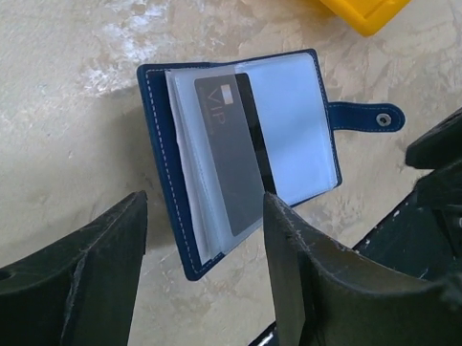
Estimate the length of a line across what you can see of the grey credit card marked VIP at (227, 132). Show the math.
Actual size: about 8.5 cm
Edges: (214, 76), (251, 225)
Size in the image = sqrt((251 - 214)^2 + (225 - 76)^2) = 154 px
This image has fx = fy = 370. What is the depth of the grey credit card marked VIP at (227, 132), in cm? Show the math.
Depth = focal length * actual size / size in the image = 370 * 8.5 / 154 = 20.4 cm
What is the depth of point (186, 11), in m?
0.224
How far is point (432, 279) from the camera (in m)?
0.326
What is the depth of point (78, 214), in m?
0.187
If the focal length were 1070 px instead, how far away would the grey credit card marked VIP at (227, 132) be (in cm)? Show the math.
Depth = focal length * actual size / size in the image = 1070 * 8.5 / 154 = 59.1 cm
